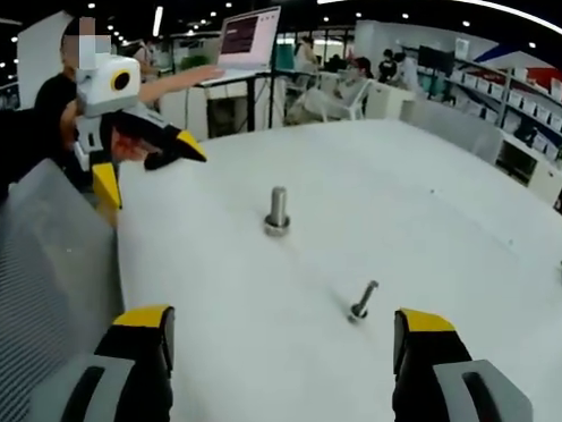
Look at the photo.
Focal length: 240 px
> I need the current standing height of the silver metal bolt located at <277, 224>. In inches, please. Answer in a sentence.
Its top is 2.5 inches up.
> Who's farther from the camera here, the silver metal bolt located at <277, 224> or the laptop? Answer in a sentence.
The laptop, it's more distant.
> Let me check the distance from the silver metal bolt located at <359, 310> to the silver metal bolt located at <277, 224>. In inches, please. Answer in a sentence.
The distance is about 6.2 inches.
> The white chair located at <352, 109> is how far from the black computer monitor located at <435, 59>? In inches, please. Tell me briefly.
Looks like 94.2 inches.
